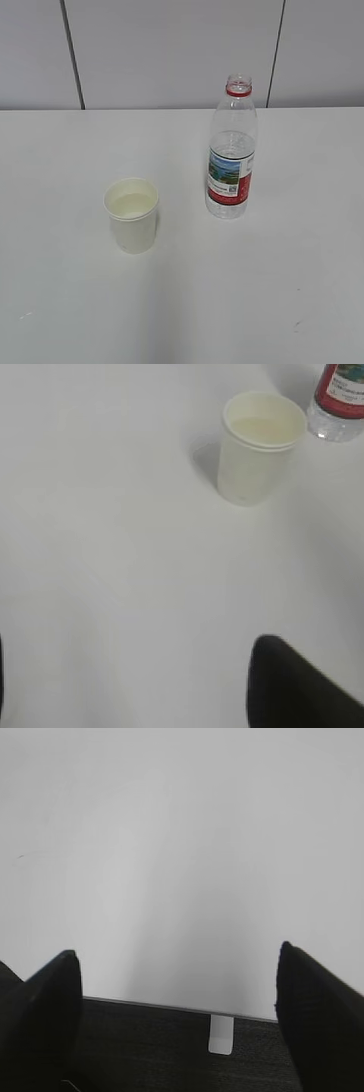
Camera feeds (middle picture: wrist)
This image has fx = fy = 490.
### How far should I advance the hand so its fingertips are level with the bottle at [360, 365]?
0.376 m

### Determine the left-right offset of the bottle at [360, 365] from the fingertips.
Right: 0.214 m

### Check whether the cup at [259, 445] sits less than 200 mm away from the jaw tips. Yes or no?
No

